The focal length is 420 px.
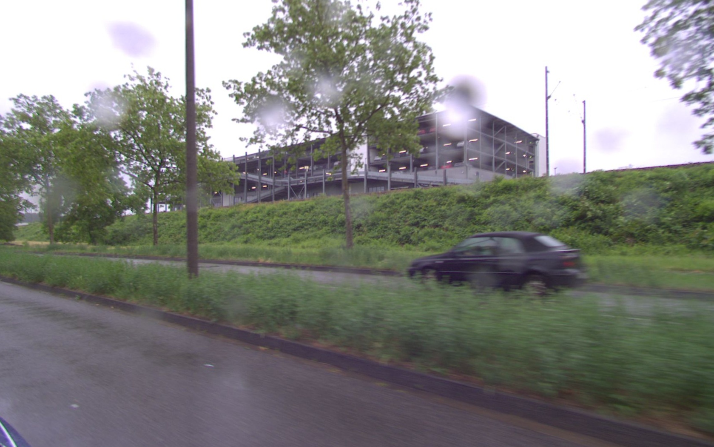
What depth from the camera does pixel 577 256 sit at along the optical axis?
831 cm

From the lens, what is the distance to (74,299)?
9385 mm

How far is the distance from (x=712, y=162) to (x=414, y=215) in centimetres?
1873

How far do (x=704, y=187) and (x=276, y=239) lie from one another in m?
31.7

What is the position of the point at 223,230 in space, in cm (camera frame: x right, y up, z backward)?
(-1663, -92, -5233)

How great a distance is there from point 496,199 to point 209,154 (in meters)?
20.7

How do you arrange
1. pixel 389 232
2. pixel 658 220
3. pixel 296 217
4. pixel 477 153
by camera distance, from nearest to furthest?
pixel 658 220 → pixel 389 232 → pixel 296 217 → pixel 477 153

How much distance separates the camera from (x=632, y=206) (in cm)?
2491

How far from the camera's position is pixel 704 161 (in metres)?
27.4

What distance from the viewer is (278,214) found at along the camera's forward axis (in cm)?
4894

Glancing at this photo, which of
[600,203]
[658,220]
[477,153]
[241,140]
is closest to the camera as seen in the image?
[241,140]

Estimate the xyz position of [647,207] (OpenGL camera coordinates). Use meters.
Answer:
(16.58, 0.85, -24.67)

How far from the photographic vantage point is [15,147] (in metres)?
31.8

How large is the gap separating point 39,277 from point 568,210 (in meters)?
27.3

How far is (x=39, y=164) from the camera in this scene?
106ft

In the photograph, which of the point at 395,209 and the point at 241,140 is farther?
the point at 395,209

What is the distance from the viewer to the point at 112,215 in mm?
65141

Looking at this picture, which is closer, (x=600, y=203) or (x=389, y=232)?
(x=600, y=203)

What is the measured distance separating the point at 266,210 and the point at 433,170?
3238 centimetres

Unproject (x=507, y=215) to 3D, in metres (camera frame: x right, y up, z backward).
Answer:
(10.37, 0.54, -29.58)

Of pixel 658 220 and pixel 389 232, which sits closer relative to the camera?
pixel 658 220

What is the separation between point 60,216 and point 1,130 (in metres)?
35.0

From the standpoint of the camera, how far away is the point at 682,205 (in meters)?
24.0
